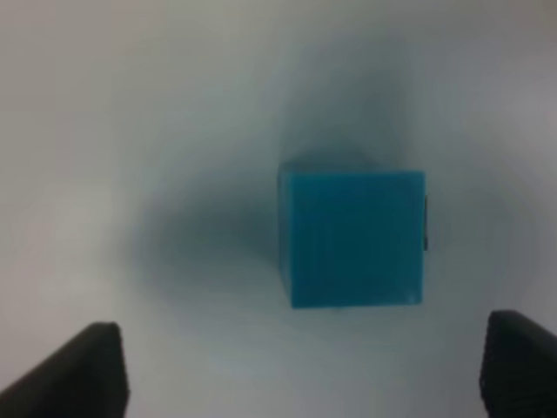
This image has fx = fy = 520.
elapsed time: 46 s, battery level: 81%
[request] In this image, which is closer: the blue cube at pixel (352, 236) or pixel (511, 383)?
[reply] Pixel (511, 383).
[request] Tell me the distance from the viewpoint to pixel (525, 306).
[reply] 20.1 centimetres.
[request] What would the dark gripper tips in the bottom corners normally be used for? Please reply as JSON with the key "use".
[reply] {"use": "grasping and holding objects"}
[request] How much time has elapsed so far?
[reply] 46 s
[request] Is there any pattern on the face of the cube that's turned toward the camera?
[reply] No visible pattern, just plain
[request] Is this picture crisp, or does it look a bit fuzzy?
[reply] The picture looks soft and a bit blurry.
